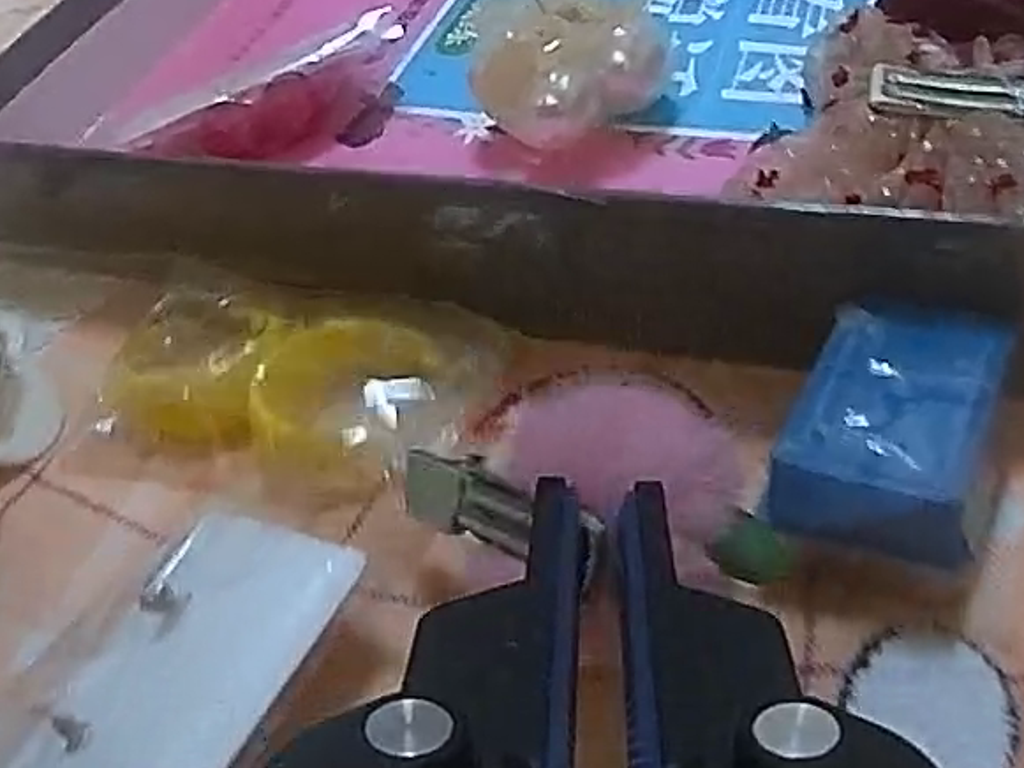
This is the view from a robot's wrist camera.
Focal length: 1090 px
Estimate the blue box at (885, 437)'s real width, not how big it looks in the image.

0.03 meters.

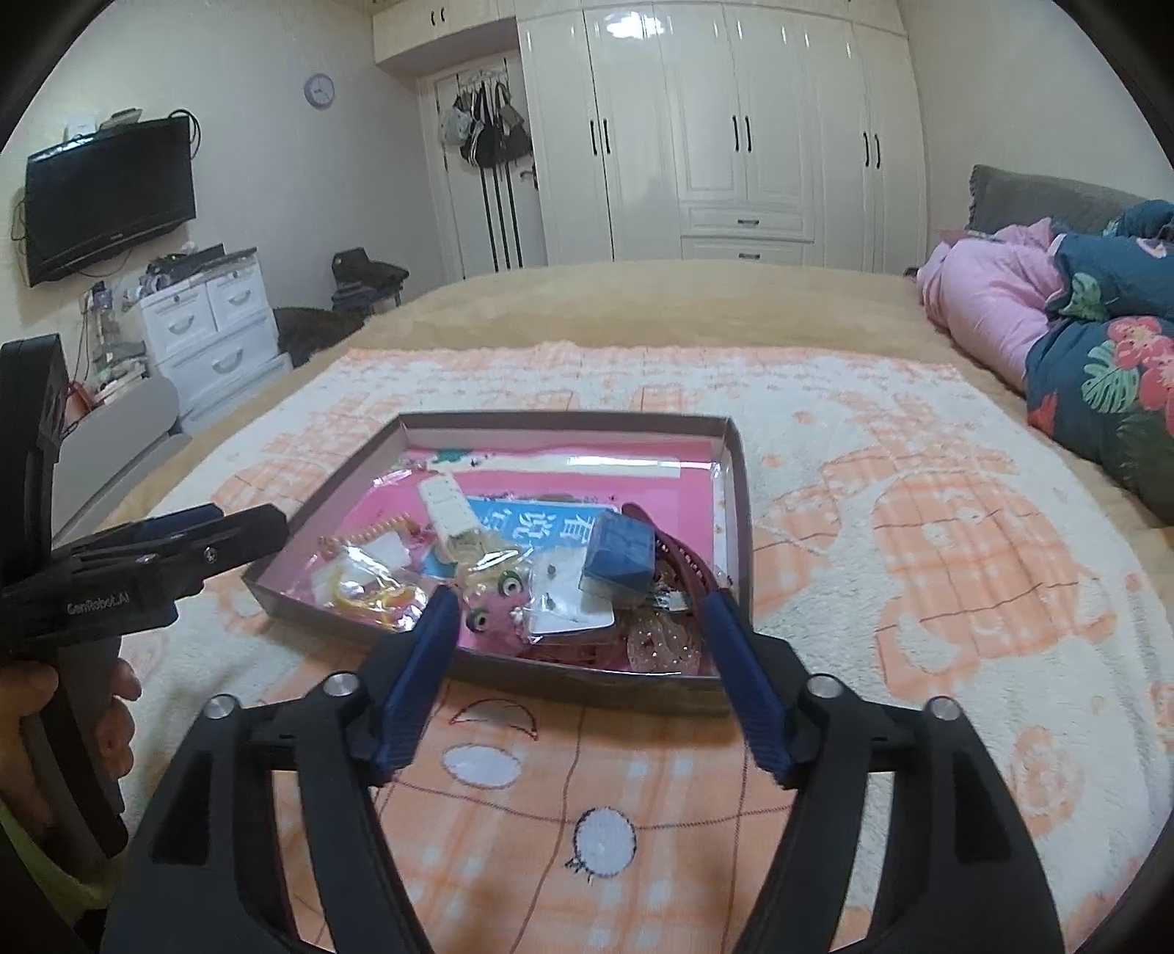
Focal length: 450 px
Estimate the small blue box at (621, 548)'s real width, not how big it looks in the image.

0.03 meters.

